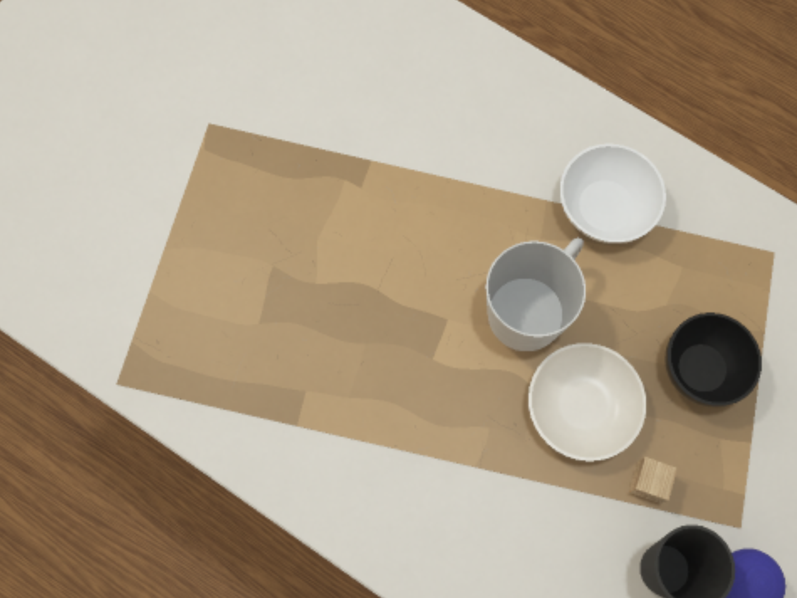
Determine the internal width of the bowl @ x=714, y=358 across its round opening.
0.085 m

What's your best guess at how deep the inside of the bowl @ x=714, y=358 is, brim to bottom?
0.040 m

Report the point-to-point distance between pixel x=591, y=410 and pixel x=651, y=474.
0.085 m

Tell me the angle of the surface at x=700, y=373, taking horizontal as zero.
0 deg

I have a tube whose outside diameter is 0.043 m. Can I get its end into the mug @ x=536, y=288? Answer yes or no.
Yes

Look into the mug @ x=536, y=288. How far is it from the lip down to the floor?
0.080 m

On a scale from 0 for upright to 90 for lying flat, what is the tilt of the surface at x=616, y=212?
90 deg

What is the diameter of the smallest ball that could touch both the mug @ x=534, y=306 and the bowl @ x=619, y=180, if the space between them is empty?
0.016 m

